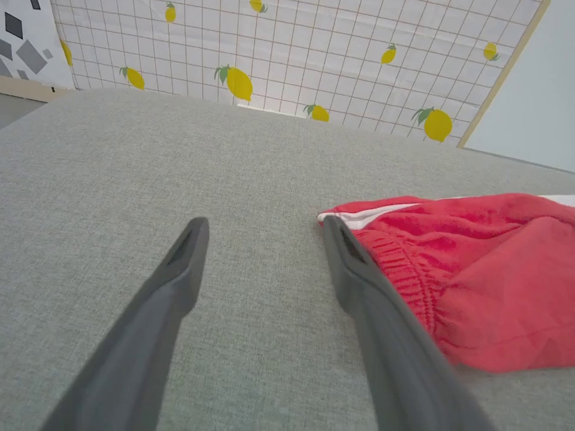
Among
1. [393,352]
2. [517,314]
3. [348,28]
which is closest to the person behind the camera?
[393,352]

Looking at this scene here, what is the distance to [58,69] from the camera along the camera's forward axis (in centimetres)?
85.2

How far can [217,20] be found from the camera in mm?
734

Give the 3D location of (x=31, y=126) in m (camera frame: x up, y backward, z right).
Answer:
(0.099, -0.287, -0.283)

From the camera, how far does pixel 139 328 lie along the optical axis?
65mm

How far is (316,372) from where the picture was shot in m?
0.16

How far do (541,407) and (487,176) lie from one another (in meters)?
0.25

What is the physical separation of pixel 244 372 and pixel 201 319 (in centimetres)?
3.7

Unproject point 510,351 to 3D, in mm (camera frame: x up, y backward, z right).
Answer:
(-72, -165, 117)

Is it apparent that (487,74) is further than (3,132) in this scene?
Yes

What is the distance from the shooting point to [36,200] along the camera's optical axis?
0.21 m

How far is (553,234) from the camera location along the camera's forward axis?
22.0 cm

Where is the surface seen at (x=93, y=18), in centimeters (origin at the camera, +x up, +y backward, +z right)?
(56.2, -74.3, -54.9)

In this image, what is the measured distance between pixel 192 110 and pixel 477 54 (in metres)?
0.75

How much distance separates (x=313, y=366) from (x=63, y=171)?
254 mm

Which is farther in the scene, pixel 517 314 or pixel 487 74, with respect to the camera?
pixel 487 74

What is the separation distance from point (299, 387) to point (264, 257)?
81 millimetres

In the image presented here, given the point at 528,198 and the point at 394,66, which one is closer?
the point at 528,198

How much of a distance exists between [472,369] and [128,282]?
0.686ft

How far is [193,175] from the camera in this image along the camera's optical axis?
254 millimetres

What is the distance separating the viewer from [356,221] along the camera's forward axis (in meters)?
0.21

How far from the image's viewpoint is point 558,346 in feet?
0.59

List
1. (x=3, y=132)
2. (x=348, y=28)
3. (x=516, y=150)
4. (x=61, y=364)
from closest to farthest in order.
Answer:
(x=61, y=364) < (x=3, y=132) < (x=348, y=28) < (x=516, y=150)
